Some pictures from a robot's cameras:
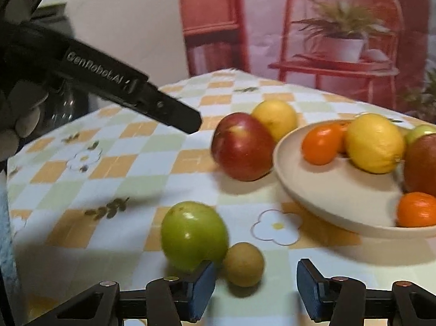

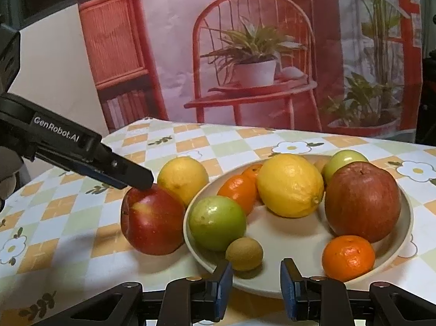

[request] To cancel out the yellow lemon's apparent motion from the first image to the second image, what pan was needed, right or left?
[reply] Left
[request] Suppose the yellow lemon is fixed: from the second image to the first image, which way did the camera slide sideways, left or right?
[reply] Left
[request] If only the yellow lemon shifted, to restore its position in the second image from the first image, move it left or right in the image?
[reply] Left
